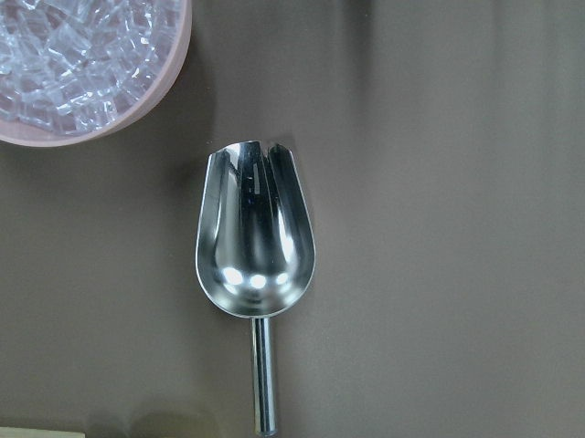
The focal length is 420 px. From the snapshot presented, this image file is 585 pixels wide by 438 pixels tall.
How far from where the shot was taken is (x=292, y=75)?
36.3 centimetres

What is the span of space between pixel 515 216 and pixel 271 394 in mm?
256

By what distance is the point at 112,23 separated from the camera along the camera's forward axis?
314 millimetres

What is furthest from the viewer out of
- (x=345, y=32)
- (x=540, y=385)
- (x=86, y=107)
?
(x=540, y=385)

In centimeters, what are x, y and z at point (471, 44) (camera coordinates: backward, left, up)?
(-35.4, -14.9, 14.6)

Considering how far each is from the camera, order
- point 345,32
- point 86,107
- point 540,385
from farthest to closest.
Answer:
point 540,385, point 345,32, point 86,107

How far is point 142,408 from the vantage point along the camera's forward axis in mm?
398

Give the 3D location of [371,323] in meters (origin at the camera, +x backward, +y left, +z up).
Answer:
(-0.382, -0.070, -0.096)

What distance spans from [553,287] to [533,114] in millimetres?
153

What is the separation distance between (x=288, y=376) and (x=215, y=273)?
12.7 cm

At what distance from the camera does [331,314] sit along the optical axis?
0.383 meters

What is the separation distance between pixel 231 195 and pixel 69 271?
173 mm

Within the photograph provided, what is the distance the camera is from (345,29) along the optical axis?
357 millimetres

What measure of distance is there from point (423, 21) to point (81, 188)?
0.331 meters

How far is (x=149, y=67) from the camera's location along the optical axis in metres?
0.303

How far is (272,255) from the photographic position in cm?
34.7

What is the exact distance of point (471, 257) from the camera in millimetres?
372

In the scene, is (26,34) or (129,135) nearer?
(26,34)

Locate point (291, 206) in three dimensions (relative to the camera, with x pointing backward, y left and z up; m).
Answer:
(-0.350, 0.002, 0.009)

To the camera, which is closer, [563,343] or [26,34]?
[26,34]

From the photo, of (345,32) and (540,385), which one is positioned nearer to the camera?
(345,32)

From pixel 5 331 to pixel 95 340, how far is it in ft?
0.284

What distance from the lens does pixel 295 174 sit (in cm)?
35.3
